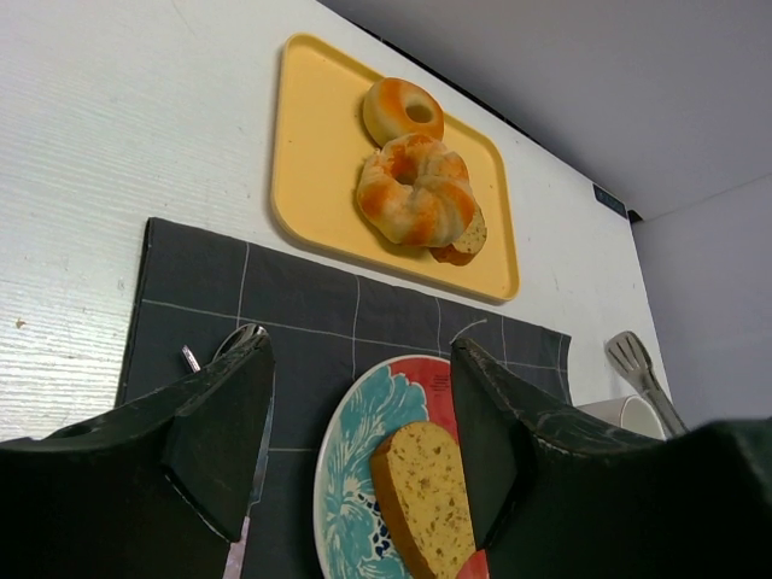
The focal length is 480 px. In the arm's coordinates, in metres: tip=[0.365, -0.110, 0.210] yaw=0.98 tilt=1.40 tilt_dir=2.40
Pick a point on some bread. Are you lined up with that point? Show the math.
Bread: at (398, 109)
Spot straight below the gripper: (170, 431)
Error right in the picture: about 0.139 m
Error up in the picture: about 0.312 m
Picture right, in the arm's axes = (cos(yaw), sin(yaw)) = (cos(0.98), sin(0.98)) = (0.557, 0.830)
Picture up, in the arm's axes = (-sin(yaw), cos(yaw)) = (-0.830, 0.557)
Move = error right * picture right + error up * picture up = 0.139 * (0.557, 0.830) + 0.312 * (-0.830, 0.557) = (-0.182, 0.289) m
New position = tip + move = (0.365, -0.110) + (-0.182, 0.289) = (0.183, 0.179) m
Length of the move = sqrt((-0.182)^2 + 0.289^2) = 0.342 m
Lined up (within 0.02 m)? 0.342 >= 0.02, so no
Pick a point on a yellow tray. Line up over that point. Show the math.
Yellow tray: at (322, 145)
Spot straight below the gripper: (170, 431)
Error right in the picture: about 0.081 m
Error up in the picture: about 0.261 m
Picture right, in the arm's axes = (cos(yaw), sin(yaw)) = (cos(0.98), sin(0.98)) = (0.557, 0.830)
Picture up, in the arm's axes = (-sin(yaw), cos(yaw)) = (-0.830, 0.557)
Move = error right * picture right + error up * picture up = 0.081 * (0.557, 0.830) + 0.261 * (-0.830, 0.557) = (-0.172, 0.213) m
New position = tip + move = (0.365, -0.110) + (-0.172, 0.213) = (0.193, 0.103) m
Length of the move = sqrt((-0.172)^2 + 0.213^2) = 0.274 m
Lined up already (within 0.02 m)? 0.274 >= 0.02, so no
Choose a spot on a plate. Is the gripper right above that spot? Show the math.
Plate: at (403, 391)
Spot straight below the gripper: (170, 431)
Error right in the picture: about 0.169 m
Error up in the picture: about 0.047 m
Picture right, in the arm's axes = (cos(yaw), sin(yaw)) = (cos(0.98), sin(0.98)) = (0.557, 0.830)
Picture up, in the arm's axes = (-sin(yaw), cos(yaw)) = (-0.830, 0.557)
Move = error right * picture right + error up * picture up = 0.169 * (0.557, 0.830) + 0.047 * (-0.830, 0.557) = (0.055, 0.166) m
New position = tip + move = (0.365, -0.110) + (0.055, 0.166) = (0.420, 0.056) m
Length of the move = sqrt(0.055^2 + 0.166^2) = 0.175 m
Lined up (within 0.02 m)? 0.175 >= 0.02, so no
